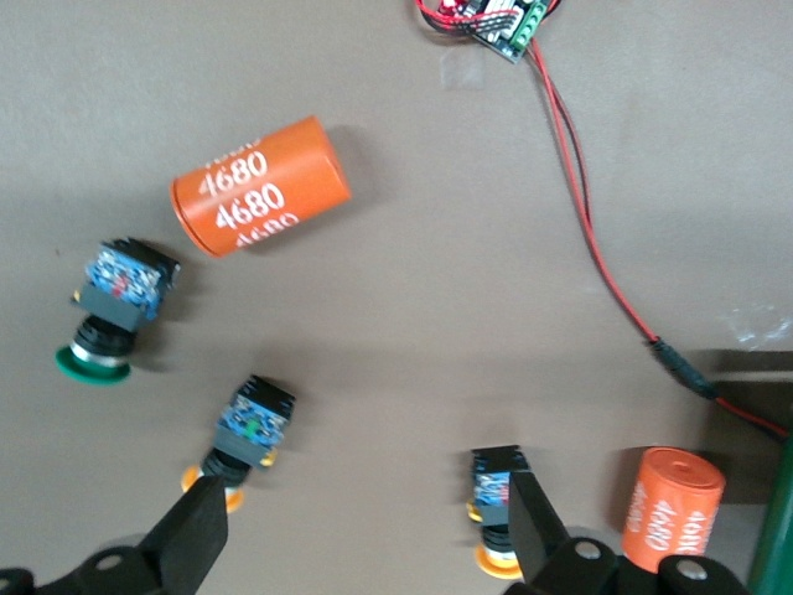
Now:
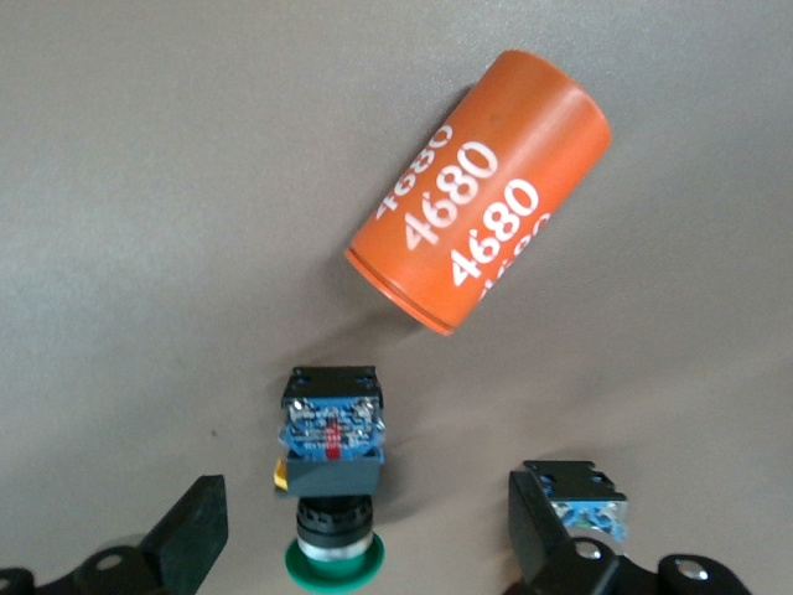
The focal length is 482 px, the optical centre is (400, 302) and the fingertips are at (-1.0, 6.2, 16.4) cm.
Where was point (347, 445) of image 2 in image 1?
[126, 292]
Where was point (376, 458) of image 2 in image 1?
[139, 309]
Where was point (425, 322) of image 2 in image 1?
[195, 242]
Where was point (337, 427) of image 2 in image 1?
[125, 278]
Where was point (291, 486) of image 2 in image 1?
[81, 301]
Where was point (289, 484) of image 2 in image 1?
[80, 298]
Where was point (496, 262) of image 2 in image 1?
[248, 225]
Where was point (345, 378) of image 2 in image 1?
[150, 256]
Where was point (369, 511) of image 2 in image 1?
[128, 346]
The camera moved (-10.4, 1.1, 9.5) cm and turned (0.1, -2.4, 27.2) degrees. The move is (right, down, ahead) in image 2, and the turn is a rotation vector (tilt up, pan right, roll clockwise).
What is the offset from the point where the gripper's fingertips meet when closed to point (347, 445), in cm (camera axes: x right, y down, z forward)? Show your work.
Same point in image 1: (126, 292)
Lens distortion: small
Without the rotation = (126, 292) rotated by (-0.1, 2.4, -27.2) degrees = (177, 412)
Shift in x = 177 - 347 = -170 px
Pixels from centre = 177 - 400 = -223 px
Depth = (focal length · move right - pixels from centre · move ahead) / shift = (482 · (-10.4) - (-223) · 9.5) / (-170) = (-5012.8 - (-2118.5)) / (-170) = -2894.3 / (-170) = 17.0 cm
Right of the camera = (x - centre x) · depth / focal length = (347 - 400) · 17.0 / 482 = -1.9 cm
Down from the camera = (y - centre y) · depth / focal length = (445 - 302) · 17.0 / 482 = 5.0 cm
Offset = (right, down, depth) - fingertips = (-1.9, 5.0, 17.0) - (-1.0, 6.2, 16.4) = (-0.9, -1.2, 0.6) cm
Between the fingers? maybe
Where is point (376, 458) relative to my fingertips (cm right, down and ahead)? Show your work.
Same point in image 1: (139, 309)
Lens distortion: small
Without the rotation = (139, 309) rotated by (-0.1, 2.4, -27.2) degrees = (195, 421)
Shift in x = 195 - 376 = -181 px
Pixels from centre = 195 - 400 = -205 px
Depth = (focal length · move right - pixels from centre · move ahead) / shift = (482 · (-10.4) - (-205) · 9.5) / (-181) = (-5012.8 - (-1947.5)) / (-181) = -3065.3 / (-181) = 16.9 cm
Right of the camera = (x - centre x) · depth / focal length = (376 - 400) · 16.9 / 482 = -0.8 cm
Down from the camera = (y - centre y) · depth / focal length = (458 - 302) · 16.9 / 482 = 5.5 cm
Offset = (right, down, depth) - fingertips = (-0.8, 5.5, 16.9) - (-1.0, 6.2, 16.4) = (0.2, -0.7, 0.5) cm
Between the fingers? maybe
